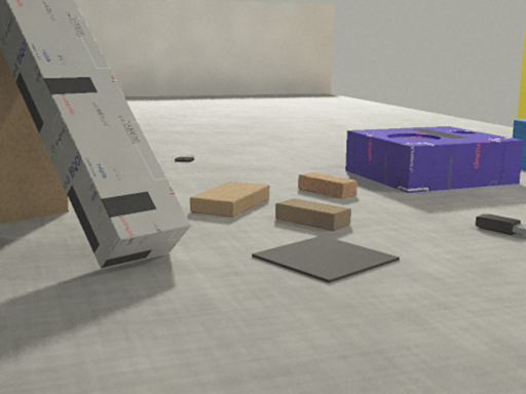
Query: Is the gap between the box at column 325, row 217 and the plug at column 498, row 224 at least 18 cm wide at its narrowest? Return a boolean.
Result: False
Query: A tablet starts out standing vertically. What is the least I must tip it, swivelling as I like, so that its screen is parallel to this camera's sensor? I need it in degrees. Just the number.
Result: 13
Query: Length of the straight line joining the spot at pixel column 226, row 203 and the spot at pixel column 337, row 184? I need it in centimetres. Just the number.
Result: 12
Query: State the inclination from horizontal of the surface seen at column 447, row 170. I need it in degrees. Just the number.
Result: 90
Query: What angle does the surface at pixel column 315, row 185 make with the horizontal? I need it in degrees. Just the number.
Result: 90
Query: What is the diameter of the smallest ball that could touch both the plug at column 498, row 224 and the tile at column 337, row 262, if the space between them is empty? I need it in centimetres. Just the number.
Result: 11
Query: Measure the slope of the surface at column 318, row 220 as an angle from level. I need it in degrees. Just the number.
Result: 90
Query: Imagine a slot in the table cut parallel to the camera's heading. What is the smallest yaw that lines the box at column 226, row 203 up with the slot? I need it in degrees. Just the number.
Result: 23
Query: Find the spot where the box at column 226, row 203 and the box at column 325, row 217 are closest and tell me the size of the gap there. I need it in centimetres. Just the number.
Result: 3
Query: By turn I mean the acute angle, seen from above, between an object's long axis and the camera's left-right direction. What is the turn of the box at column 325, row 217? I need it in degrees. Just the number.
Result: 38
